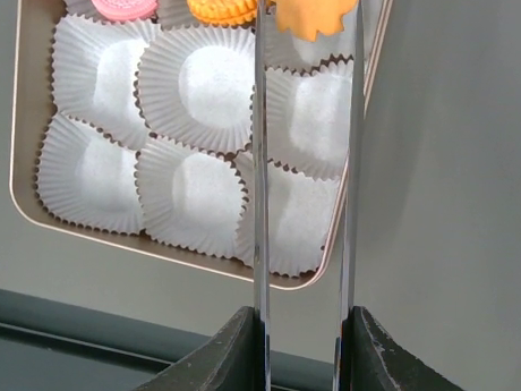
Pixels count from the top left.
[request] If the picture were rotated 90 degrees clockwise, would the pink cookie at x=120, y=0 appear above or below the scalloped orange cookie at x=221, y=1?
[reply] Above.
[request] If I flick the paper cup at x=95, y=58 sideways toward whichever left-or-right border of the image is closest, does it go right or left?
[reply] Left.
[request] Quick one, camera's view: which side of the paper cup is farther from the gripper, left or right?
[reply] Left.
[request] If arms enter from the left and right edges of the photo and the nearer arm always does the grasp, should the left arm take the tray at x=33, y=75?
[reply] Yes.
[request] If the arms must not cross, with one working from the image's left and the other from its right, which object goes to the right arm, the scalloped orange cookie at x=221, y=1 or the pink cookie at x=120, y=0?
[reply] The scalloped orange cookie.
